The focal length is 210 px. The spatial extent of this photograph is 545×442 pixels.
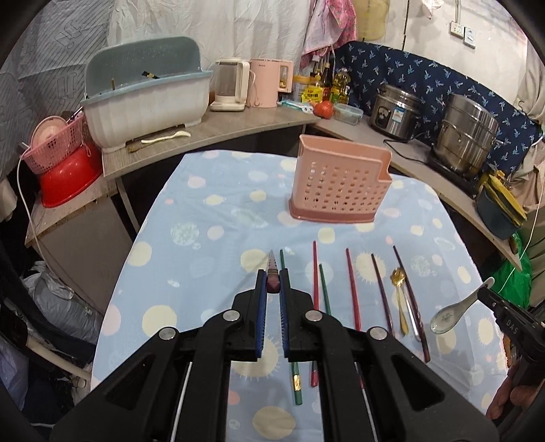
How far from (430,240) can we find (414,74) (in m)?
1.059

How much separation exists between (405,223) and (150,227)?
0.531 metres

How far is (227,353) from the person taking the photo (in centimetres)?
6.3

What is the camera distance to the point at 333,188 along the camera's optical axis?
351mm

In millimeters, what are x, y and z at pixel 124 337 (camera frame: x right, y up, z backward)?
(-198, -156, -195)

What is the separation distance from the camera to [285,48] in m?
0.866

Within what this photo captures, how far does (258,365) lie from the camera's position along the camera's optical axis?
8.21 inches

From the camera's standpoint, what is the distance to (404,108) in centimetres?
73.1

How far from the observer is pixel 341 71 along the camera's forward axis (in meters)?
0.893

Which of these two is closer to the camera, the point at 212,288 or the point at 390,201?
the point at 212,288

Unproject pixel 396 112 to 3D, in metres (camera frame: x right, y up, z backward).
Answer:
(0.579, 0.508, -0.762)

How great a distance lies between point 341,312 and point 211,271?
201 millimetres

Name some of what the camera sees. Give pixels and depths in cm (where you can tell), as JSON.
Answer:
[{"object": "purple chopstick", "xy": [273, 269]}, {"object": "cluttered counter", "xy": [218, 129], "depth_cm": 57.3}, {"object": "pink basket", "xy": [337, 184], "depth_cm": 34.4}, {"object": "blue spotted cloth", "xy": [211, 218], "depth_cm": 37.6}]

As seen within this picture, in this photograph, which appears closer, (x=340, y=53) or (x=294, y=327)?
(x=294, y=327)

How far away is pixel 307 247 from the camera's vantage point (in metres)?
0.354

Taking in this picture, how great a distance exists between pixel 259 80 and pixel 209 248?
751mm

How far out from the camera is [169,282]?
27.5 cm

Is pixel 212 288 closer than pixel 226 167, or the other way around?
pixel 212 288
